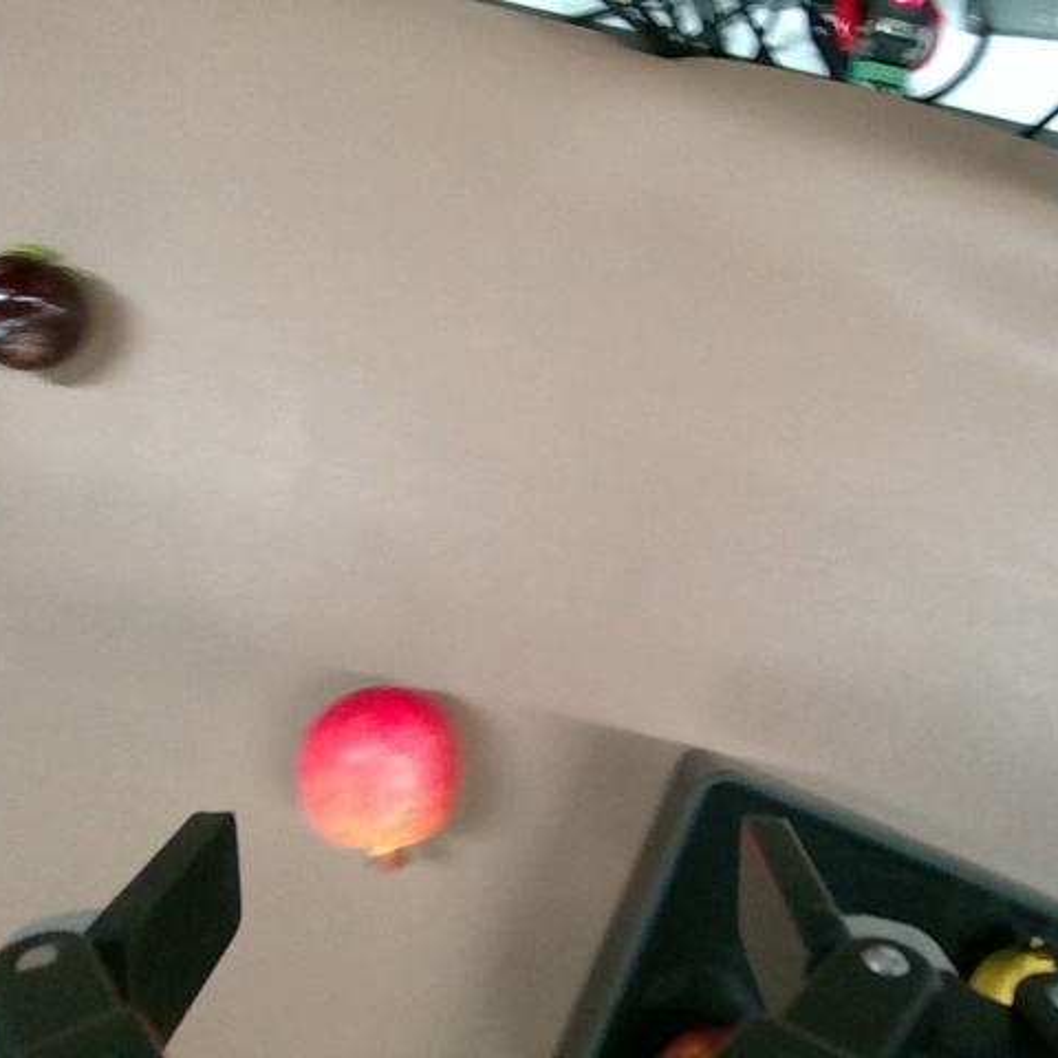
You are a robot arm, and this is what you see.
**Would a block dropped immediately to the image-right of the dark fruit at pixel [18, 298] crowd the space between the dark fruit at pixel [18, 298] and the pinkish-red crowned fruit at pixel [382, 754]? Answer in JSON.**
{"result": "yes"}

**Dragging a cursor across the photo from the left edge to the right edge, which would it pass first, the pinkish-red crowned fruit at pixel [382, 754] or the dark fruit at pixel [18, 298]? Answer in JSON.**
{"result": "the dark fruit"}

